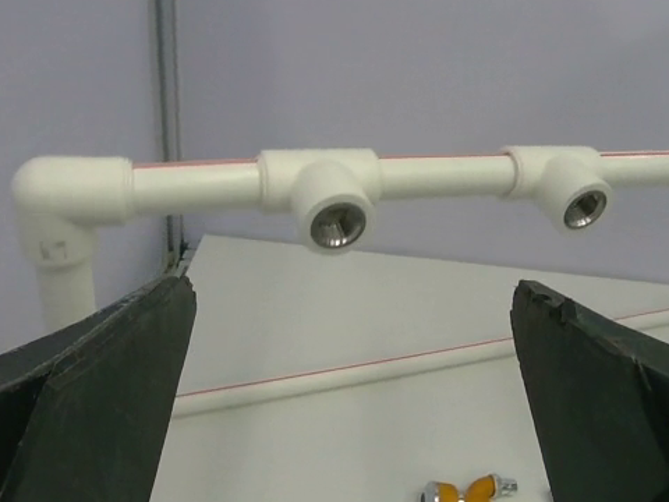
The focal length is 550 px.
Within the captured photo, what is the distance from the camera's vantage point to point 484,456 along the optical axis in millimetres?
605

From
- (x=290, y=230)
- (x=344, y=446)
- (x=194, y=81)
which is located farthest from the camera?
(x=290, y=230)

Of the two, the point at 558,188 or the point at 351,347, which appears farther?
the point at 351,347

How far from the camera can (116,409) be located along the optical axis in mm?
107

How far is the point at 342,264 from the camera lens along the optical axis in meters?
0.89

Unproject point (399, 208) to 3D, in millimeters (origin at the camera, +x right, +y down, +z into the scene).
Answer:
(105, -69, 883)

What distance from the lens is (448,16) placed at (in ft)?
2.33

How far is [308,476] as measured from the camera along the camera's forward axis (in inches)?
22.35

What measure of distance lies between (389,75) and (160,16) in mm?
314

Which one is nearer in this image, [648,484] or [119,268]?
[648,484]

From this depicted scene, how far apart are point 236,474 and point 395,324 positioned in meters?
0.31

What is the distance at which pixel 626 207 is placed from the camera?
0.86 m

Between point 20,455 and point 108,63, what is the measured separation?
2.020 ft

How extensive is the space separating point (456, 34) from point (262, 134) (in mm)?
313

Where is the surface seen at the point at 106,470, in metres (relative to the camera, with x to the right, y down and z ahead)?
(-0.042, 0.040, 0.104)

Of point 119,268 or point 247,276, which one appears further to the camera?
point 247,276

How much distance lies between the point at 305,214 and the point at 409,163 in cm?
7.4

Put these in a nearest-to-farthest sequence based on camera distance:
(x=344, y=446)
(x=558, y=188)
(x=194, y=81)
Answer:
(x=558, y=188) → (x=344, y=446) → (x=194, y=81)

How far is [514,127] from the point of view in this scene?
0.80 meters

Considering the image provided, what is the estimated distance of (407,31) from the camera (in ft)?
2.38

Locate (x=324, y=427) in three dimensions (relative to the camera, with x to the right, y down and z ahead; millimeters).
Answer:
(-11, 196, 618)

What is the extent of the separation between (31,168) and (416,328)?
0.60 meters

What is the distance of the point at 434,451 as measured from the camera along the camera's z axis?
60.6 cm
